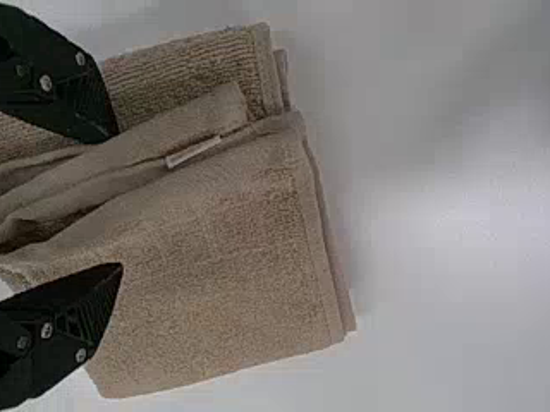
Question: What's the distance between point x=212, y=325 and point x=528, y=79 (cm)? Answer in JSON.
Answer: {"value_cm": 24.1}

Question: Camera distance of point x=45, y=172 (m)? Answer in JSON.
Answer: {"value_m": 0.177}

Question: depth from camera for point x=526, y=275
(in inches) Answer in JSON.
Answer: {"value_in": 11.8}

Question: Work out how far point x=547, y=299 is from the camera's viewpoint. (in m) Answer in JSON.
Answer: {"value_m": 0.314}

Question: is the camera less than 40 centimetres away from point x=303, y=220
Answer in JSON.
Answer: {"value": true}

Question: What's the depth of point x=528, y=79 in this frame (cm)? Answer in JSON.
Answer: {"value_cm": 22.6}

